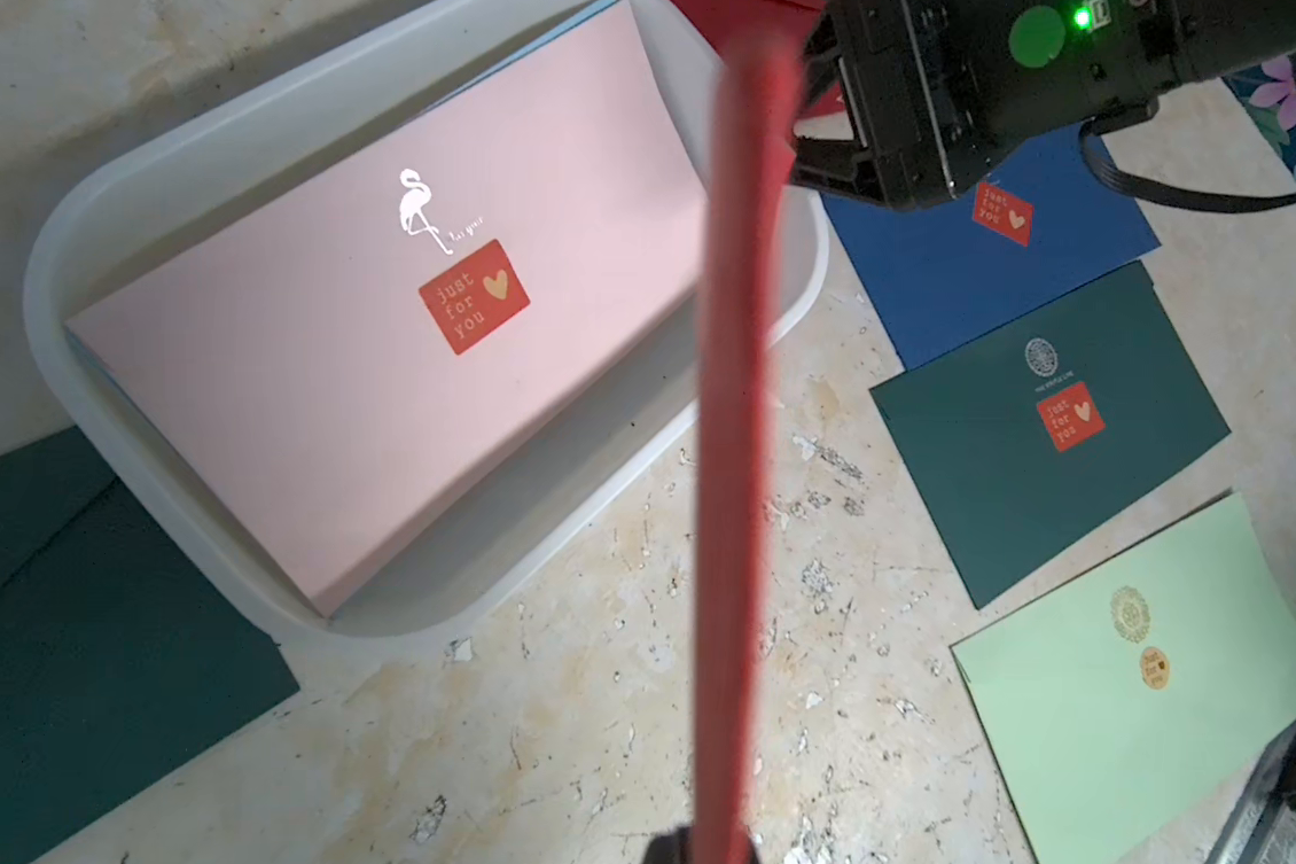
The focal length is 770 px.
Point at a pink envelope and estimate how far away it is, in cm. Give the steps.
Location: (346, 351)
Endpoints: (196, 471), (649, 68)
Size in the image = √((649 - 196)² + (471 - 68)²) = 606 px
Physical size ≈ 21.7 cm
Distance from the camera = focal length · physical size / size in the image = 770 · 21.7 / 606 = 27.6 cm
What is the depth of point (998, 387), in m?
0.405
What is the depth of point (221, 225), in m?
0.237
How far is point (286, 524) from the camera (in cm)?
25.7
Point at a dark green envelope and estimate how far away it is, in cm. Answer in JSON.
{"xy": [1019, 495], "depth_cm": 39.0}
